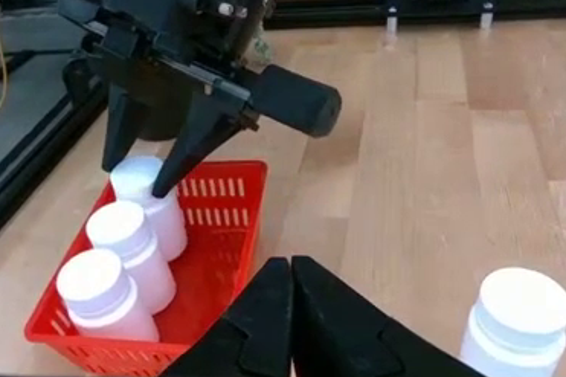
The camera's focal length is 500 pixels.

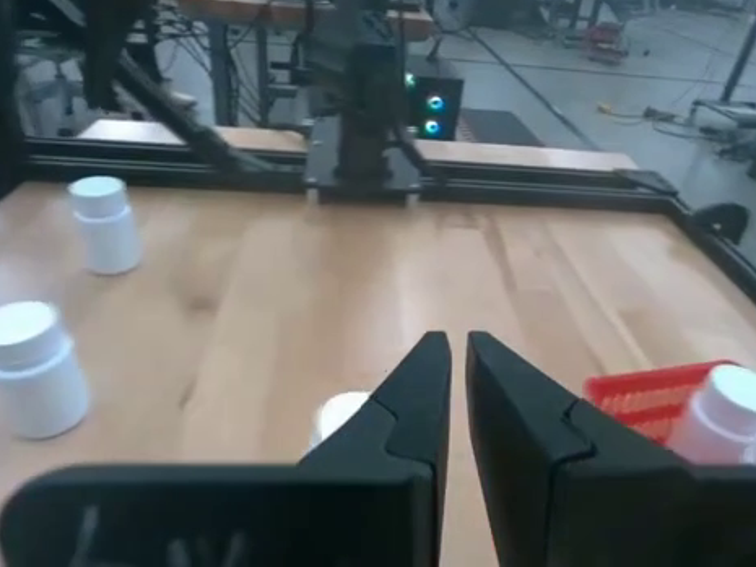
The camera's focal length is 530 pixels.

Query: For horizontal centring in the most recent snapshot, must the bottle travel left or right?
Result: right
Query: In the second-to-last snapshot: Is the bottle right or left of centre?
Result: right
